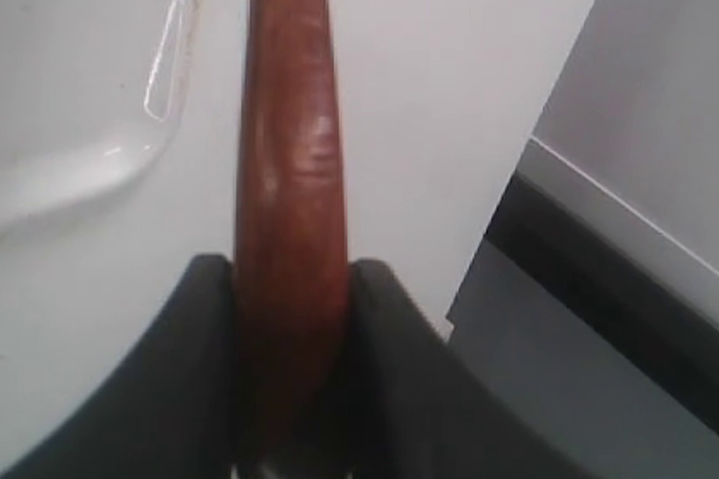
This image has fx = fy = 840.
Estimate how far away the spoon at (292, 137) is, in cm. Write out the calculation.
Physical size ≈ 1.3 cm
Endpoints: (240, 138), (340, 137)
Size in pixels = √((340 − 240)² + (138 − 137)²) = 100 px
Depth = focal length × physical size / size in pixels = 840 × 1.3 / 100 = 10.9 cm
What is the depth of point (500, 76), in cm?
49.3
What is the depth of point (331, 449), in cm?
7.4
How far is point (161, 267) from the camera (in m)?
0.372
